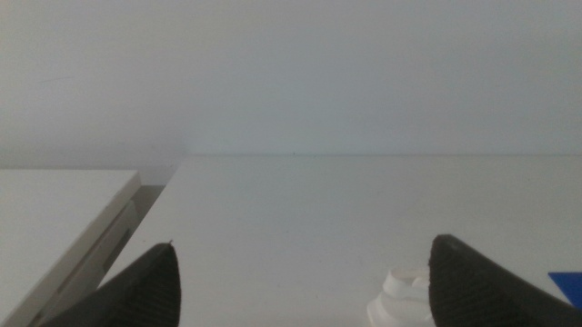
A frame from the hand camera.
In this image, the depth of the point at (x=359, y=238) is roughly 445 mm.
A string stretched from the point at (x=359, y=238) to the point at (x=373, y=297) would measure 89 mm.
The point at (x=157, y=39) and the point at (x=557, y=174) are 591 mm apart.
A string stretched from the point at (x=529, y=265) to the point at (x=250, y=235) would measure 283 mm.
